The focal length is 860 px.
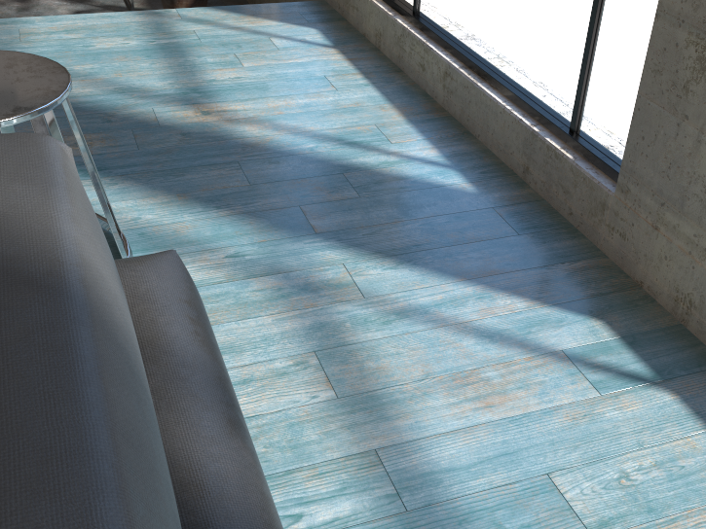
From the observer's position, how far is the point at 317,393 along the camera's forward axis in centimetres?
178

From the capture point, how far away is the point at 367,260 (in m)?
2.21

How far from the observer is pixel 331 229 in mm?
2335

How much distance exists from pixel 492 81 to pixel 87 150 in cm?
136

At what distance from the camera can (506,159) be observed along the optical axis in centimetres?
271

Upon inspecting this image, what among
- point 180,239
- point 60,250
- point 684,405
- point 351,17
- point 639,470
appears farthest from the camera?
point 351,17

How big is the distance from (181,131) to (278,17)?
4.24 ft

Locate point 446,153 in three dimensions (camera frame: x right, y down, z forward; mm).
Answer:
(301, -358, 2772)

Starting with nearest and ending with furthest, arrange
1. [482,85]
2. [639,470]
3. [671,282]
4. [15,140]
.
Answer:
[15,140]
[639,470]
[671,282]
[482,85]

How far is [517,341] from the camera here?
1.94 meters

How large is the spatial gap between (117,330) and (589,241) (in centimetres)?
168

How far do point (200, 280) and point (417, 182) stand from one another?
31.3 inches

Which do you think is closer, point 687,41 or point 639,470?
point 639,470

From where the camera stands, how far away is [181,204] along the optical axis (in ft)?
7.95

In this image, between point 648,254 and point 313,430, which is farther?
point 648,254

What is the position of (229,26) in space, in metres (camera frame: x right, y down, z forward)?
(-0.53, -1.03, 3.76)

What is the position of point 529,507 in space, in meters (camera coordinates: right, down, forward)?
(0.32, 0.44, 1.54)

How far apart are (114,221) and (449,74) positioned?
135cm

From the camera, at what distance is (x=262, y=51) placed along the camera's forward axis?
3.52m

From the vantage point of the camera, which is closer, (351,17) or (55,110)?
(55,110)

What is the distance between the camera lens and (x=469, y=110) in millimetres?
2899

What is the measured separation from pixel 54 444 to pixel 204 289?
4.60 ft

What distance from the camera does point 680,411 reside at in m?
1.76
